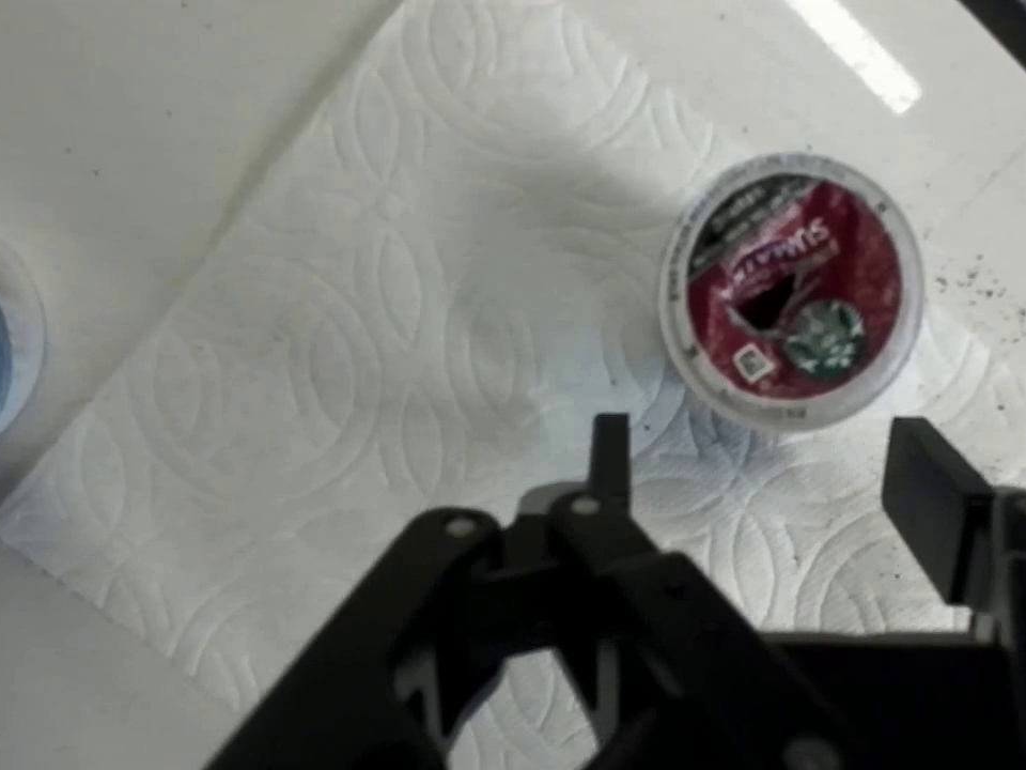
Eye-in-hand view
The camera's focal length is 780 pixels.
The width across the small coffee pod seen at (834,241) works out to 1.9 inches.
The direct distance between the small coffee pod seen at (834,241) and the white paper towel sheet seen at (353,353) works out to 4.4 inches.
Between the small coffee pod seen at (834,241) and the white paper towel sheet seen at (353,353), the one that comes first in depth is the small coffee pod.
